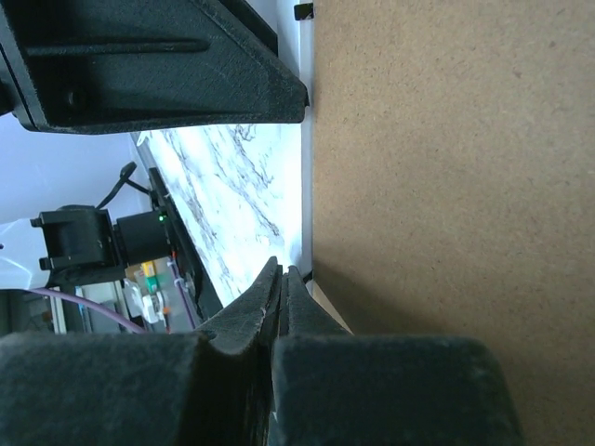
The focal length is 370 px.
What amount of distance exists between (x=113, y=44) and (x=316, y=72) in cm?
6.2

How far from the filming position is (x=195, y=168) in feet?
1.043

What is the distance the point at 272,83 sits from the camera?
11.5 centimetres

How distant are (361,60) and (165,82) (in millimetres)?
60

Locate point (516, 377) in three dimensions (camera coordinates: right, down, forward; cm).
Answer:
(5.2, 3.7, 8.7)

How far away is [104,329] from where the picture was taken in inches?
81.81

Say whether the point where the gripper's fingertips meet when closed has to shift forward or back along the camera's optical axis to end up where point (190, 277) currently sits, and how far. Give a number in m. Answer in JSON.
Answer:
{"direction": "forward", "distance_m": 0.272}

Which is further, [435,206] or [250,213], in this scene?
[250,213]

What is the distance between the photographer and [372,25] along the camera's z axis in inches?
3.77

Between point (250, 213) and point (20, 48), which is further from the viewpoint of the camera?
point (250, 213)

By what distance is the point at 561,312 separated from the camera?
0.074 meters

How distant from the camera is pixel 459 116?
3.20 inches

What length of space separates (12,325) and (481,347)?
9.118 ft

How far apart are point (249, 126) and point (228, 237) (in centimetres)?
11.0

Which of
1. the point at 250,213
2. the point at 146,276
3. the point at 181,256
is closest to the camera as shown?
the point at 250,213

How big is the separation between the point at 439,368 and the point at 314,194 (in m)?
0.116

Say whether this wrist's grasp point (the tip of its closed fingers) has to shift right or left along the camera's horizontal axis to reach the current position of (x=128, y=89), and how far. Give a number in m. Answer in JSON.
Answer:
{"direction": "left", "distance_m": 0.048}

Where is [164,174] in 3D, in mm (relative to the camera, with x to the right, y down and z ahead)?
(-173, -65, 462)

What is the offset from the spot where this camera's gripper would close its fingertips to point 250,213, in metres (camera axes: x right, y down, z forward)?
(-0.025, -0.027, 0.078)

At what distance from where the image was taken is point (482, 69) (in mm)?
74

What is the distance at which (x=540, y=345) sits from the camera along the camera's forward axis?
0.261 feet

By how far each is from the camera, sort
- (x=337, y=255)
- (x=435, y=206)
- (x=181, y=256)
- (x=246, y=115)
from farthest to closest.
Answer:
(x=181, y=256), (x=337, y=255), (x=246, y=115), (x=435, y=206)

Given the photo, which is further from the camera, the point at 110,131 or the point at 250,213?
the point at 250,213

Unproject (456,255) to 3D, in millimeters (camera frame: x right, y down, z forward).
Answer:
(40, 8, 93)

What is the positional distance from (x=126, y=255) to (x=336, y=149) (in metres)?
0.378

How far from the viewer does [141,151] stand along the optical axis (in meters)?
0.565

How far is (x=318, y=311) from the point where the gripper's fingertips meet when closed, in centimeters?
5.6
